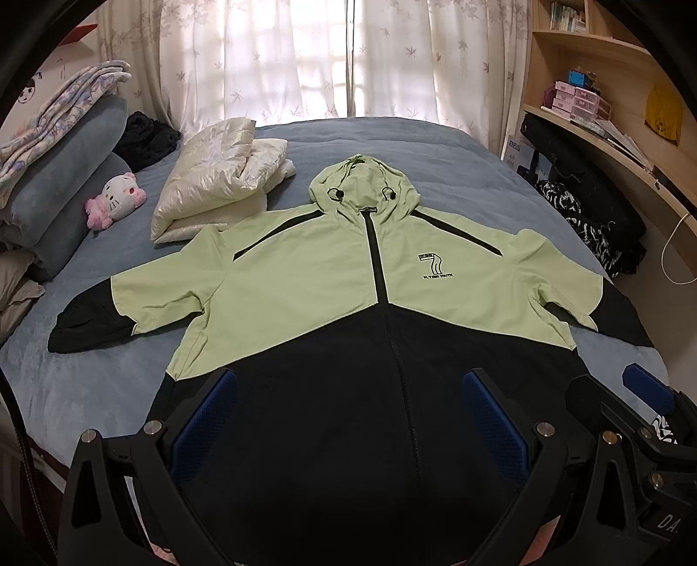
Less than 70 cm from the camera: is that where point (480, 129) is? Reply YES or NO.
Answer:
NO
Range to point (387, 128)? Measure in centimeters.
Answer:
It's 96.2 cm away.
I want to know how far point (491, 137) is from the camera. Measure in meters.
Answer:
Its depth is about 1.026 m.
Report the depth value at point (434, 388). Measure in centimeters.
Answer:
About 26.0 cm from the camera.
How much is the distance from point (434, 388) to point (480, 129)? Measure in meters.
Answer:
Around 1.317 m, point to point.
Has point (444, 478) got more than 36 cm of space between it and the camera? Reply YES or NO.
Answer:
NO
